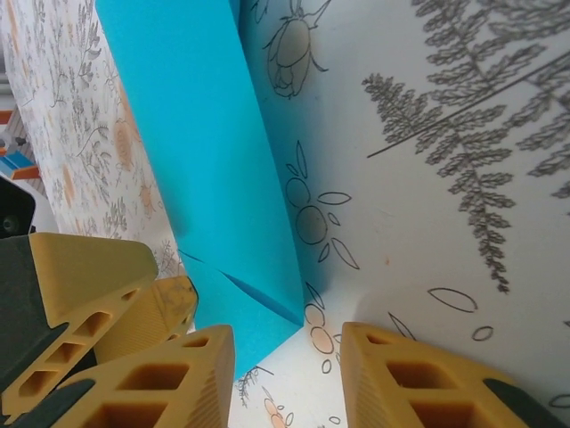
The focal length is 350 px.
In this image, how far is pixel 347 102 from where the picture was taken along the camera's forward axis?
0.079 m

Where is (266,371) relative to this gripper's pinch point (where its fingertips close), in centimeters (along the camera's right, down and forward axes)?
(-0.8, 2.9, 4.7)

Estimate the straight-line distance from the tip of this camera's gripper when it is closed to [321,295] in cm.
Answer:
1.7

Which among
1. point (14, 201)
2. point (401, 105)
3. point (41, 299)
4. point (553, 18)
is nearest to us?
point (553, 18)

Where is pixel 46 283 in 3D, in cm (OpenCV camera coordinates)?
(-7.4, 2.2, 10.8)

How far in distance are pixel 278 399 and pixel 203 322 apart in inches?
1.96

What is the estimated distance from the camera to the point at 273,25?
0.298 ft

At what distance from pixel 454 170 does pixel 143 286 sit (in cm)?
11.1

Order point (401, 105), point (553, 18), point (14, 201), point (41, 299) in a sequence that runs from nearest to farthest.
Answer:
point (553, 18) → point (401, 105) → point (41, 299) → point (14, 201)

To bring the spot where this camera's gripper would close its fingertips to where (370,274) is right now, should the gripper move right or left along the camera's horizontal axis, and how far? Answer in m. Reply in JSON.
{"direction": "right", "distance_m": 0.020}

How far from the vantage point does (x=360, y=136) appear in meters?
0.079

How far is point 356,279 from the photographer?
0.091 meters

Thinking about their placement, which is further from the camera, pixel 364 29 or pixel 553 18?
pixel 364 29

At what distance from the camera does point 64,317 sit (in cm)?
10.5

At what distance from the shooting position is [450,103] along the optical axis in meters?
0.063

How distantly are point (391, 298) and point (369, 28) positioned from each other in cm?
6.0

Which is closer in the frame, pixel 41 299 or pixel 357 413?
pixel 357 413

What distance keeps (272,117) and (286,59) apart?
0.016 m

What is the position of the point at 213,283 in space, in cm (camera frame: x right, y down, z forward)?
(-2.9, 2.8, 14.2)

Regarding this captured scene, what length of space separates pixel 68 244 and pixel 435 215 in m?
0.115

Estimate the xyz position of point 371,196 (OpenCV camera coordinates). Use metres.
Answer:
(0.020, -0.004, 0.081)

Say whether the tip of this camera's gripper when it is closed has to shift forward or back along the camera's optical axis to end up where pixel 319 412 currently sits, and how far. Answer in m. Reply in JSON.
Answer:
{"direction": "forward", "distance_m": 0.026}

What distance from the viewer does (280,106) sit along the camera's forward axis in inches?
3.80

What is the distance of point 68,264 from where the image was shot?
11.4 cm

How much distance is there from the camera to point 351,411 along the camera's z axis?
0.082 metres

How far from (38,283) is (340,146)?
10.1cm

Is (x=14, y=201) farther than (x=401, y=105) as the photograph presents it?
Yes
